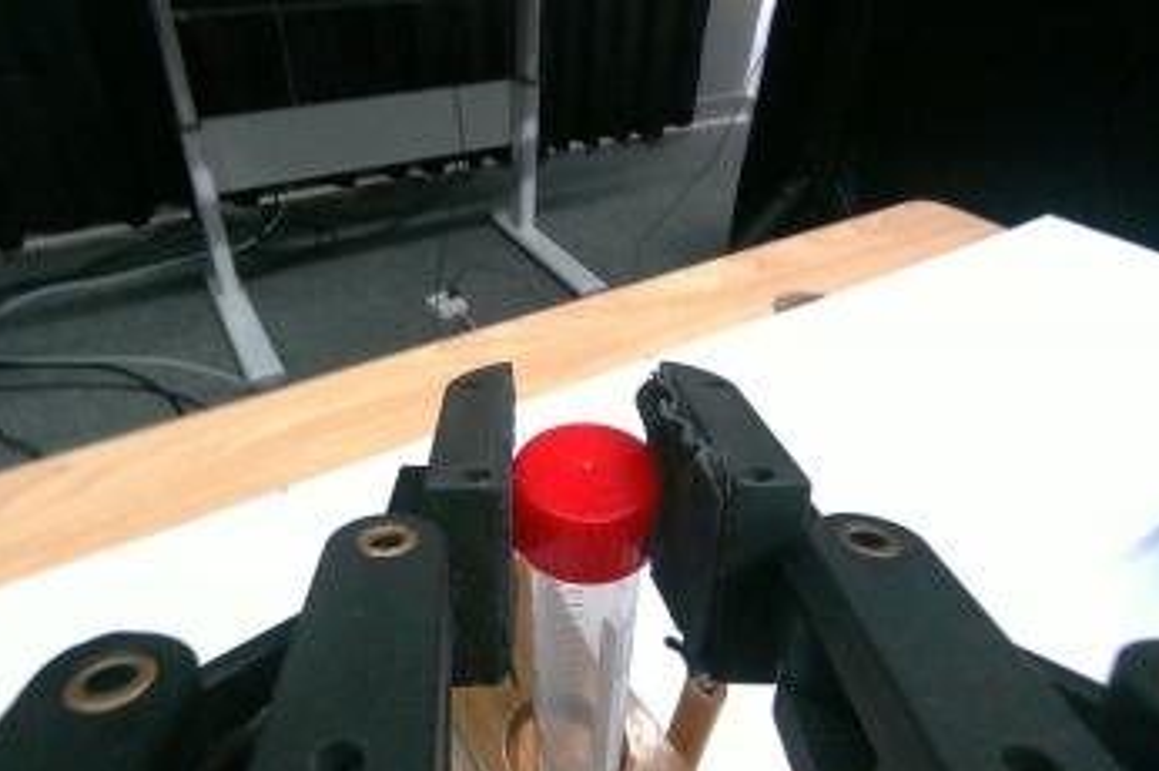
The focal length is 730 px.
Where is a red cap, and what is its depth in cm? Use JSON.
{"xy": [587, 474], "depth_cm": 9.0}
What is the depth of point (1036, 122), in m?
1.043
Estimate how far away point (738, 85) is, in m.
2.654
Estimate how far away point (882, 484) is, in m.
0.321
